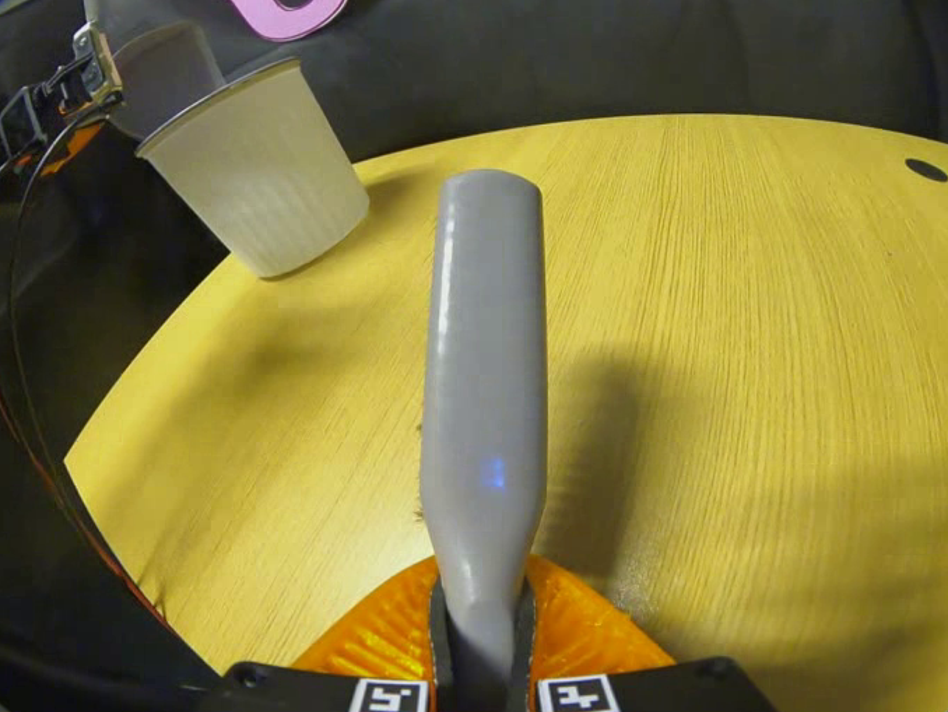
- How far away does the broom sit from the point where this was shot?
- 11 centimetres
- will need to grip the broom, how wide is it
- 3 centimetres
